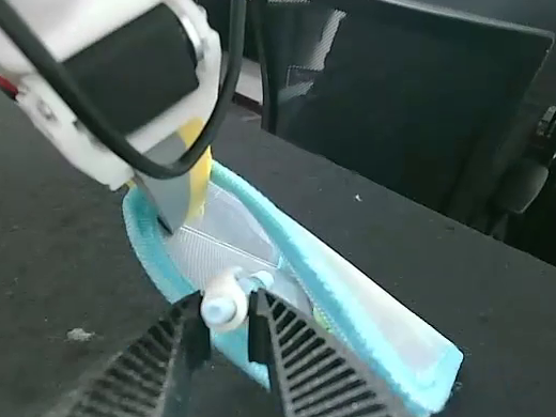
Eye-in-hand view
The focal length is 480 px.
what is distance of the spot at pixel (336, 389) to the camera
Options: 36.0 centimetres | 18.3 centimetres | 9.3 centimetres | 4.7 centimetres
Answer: 9.3 centimetres
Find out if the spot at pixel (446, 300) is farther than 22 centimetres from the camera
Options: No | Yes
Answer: Yes
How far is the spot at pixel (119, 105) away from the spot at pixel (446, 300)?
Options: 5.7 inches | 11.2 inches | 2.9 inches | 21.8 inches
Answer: 11.2 inches
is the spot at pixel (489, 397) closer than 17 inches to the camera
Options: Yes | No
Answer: Yes
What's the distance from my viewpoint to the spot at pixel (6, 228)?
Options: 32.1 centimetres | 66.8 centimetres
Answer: 32.1 centimetres
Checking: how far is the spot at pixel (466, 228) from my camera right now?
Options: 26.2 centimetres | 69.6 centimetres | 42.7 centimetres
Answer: 42.7 centimetres
